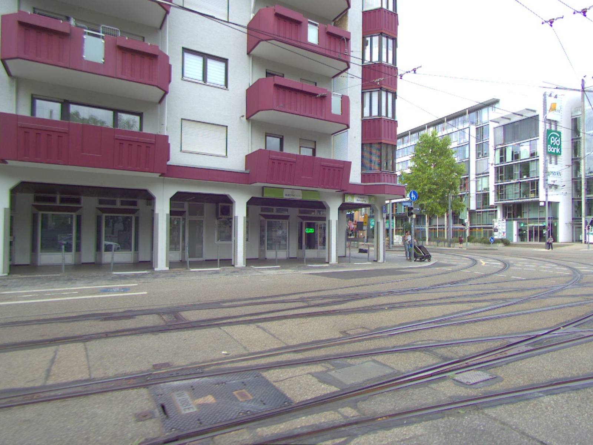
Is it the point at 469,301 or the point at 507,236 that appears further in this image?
the point at 507,236

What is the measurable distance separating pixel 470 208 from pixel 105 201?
72.2 metres

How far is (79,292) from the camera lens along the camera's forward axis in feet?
26.9

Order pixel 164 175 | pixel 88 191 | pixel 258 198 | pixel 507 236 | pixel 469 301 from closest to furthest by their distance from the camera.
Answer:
1. pixel 469 301
2. pixel 164 175
3. pixel 88 191
4. pixel 258 198
5. pixel 507 236

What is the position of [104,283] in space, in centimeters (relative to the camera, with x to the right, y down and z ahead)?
(-528, 160, 991)

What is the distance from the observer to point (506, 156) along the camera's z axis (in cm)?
6460

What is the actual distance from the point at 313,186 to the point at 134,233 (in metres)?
8.67

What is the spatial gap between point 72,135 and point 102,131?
2.80ft

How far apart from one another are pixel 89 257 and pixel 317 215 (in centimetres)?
1237

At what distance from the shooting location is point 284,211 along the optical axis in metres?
21.3

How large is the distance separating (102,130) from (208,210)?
7.86 metres

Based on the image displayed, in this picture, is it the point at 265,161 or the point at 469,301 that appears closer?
the point at 469,301

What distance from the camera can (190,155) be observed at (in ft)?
47.5

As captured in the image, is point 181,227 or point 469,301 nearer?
point 469,301

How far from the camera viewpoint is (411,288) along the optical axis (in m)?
9.26

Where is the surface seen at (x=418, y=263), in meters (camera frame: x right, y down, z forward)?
(5.49, 1.76, 16.54)

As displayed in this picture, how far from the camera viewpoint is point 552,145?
195ft

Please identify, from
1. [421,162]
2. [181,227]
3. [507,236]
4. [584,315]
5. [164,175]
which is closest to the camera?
[584,315]

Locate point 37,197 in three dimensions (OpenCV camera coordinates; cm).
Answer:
(-1085, -99, 1504)

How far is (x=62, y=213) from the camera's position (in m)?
15.3

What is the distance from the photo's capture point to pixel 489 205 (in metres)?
69.7

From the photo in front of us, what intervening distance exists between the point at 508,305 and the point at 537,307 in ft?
1.61

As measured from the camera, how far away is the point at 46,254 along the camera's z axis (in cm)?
1492
